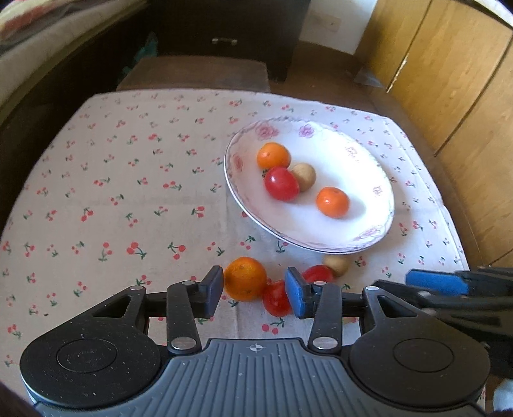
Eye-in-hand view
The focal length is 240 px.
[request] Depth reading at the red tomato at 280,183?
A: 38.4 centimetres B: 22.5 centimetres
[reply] B
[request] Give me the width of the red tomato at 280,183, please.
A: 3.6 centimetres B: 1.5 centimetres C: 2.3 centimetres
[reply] A
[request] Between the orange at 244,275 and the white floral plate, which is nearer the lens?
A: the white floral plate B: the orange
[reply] B
